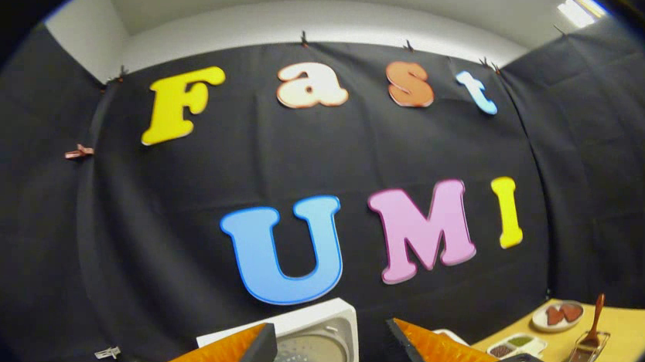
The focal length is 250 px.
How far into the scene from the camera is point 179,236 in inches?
22.50

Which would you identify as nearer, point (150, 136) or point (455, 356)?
point (455, 356)

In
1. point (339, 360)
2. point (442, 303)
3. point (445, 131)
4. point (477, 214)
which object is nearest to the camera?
point (339, 360)

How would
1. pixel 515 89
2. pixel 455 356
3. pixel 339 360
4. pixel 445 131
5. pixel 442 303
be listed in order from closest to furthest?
pixel 455 356, pixel 339 360, pixel 442 303, pixel 445 131, pixel 515 89

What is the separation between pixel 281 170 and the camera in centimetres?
67.7

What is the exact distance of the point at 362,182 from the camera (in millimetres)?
700

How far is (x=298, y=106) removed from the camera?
75.9 centimetres

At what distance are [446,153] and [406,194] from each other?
24.3cm

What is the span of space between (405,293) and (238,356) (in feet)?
2.117

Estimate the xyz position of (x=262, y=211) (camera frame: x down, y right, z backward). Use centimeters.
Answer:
(8.8, -15.8, -63.2)

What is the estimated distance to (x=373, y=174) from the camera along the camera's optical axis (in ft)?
2.342

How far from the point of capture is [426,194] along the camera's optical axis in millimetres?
711

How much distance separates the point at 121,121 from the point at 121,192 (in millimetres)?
321

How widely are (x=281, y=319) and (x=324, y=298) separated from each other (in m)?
0.338

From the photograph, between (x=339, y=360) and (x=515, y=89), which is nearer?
(x=339, y=360)

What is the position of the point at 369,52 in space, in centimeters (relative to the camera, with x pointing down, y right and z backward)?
(-62.1, 19.1, -89.9)

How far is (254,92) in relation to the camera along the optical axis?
75.9 centimetres

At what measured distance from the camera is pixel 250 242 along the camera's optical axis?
23.54 inches

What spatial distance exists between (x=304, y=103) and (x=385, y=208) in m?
0.447

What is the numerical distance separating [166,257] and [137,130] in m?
0.497

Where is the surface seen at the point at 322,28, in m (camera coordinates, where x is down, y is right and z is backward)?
(-0.811, -0.002, -0.945)

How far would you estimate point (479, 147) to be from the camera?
2.645 ft
